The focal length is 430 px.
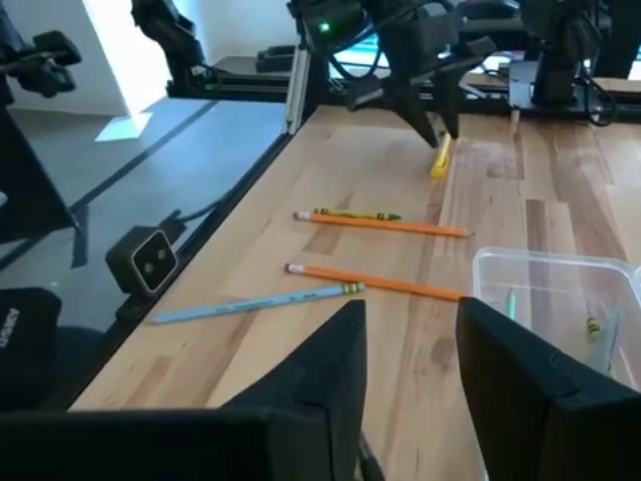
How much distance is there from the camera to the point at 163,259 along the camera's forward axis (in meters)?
0.40

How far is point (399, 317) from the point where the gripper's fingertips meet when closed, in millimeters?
250

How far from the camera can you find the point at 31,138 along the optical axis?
2712 millimetres

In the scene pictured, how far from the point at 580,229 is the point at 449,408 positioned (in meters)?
0.24

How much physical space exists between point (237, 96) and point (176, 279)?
18.01 inches

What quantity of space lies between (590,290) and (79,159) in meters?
2.60

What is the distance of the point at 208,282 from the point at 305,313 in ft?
0.33

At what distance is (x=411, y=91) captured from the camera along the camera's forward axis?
1.532ft

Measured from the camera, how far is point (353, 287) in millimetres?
376

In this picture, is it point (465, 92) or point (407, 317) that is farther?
point (465, 92)

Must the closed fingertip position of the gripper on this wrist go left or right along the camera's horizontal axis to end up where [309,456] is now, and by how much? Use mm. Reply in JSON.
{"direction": "left", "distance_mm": 24}

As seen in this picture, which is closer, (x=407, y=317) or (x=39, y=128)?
(x=407, y=317)

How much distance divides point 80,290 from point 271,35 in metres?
2.35

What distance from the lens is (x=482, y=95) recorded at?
0.62 metres

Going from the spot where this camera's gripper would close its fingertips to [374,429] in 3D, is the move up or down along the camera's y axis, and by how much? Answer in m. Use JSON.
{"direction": "down", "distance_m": 0.104}

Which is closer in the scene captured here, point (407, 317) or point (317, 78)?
point (407, 317)

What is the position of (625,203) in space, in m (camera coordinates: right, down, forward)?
(0.325, -0.039, 0.426)

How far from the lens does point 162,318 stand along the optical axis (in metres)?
0.38

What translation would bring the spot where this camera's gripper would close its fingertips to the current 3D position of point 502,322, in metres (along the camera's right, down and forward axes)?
(0.013, -0.003, -0.025)

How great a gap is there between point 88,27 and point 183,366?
283.3cm

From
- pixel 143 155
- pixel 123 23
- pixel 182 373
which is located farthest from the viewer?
pixel 123 23

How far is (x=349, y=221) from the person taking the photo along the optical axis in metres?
0.45

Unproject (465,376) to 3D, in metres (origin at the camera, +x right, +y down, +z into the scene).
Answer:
(0.031, 0.029, 0.090)

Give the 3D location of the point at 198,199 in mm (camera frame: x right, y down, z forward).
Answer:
(-526, -179, 1976)

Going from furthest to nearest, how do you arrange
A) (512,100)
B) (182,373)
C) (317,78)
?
(317,78), (512,100), (182,373)

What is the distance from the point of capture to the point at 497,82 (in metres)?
0.67

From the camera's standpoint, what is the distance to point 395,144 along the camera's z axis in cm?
57.7
